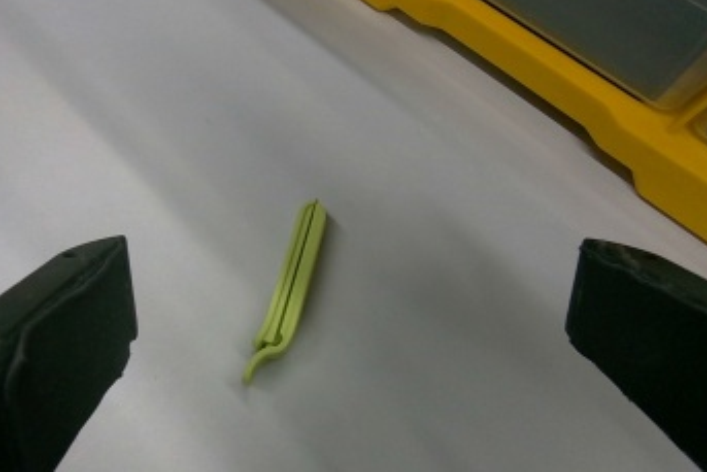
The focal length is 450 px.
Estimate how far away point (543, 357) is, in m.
0.155
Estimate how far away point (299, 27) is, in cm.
21.6
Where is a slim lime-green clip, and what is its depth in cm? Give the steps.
Pixel: (289, 285)
Endpoints: (274, 289), (305, 300)
Apparent size = √((305 − 274)² + (300 − 289)²) = 33 px
Real size ≈ 1.1 cm
Distance from the camera = focal length × real size / apparent size = 450 × 1.1 / 33 = 15.0 cm
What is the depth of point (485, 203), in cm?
17.9
